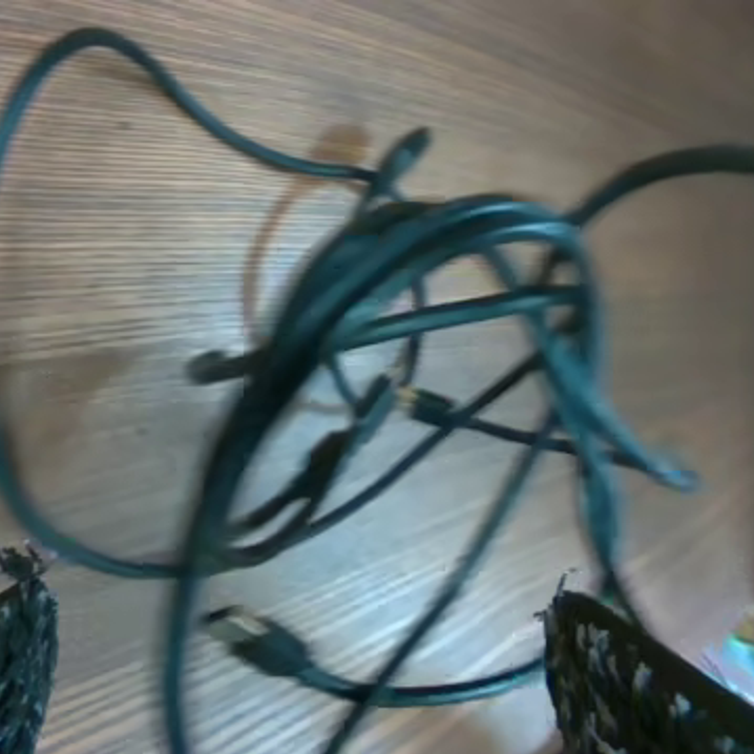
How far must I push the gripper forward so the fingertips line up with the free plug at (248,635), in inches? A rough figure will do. 6
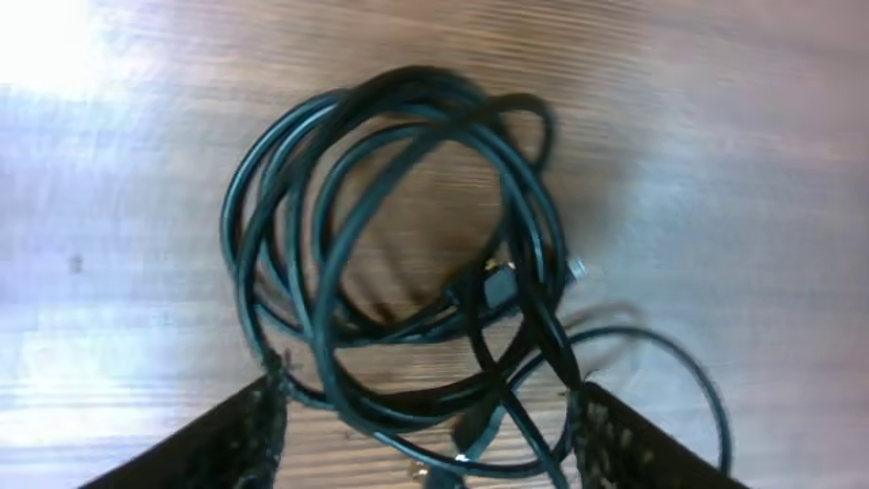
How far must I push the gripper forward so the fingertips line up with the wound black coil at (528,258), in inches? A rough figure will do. 4
